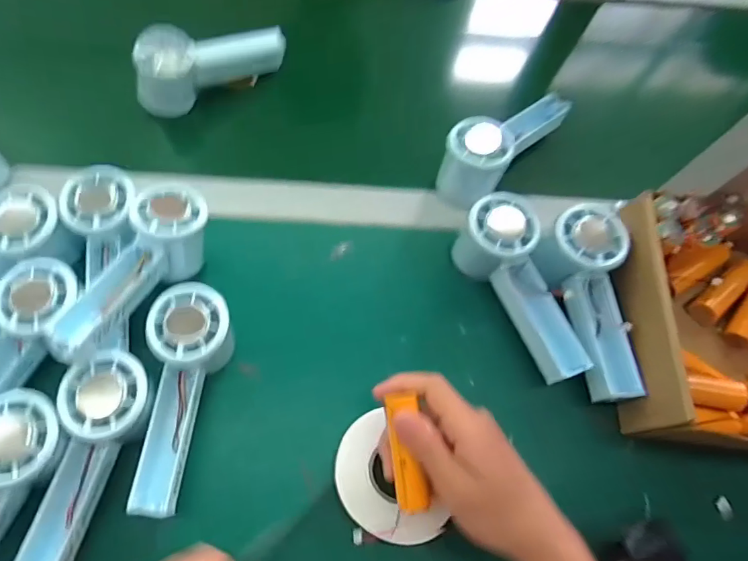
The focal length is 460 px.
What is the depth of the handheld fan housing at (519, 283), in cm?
38.0
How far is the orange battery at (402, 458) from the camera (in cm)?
30.1
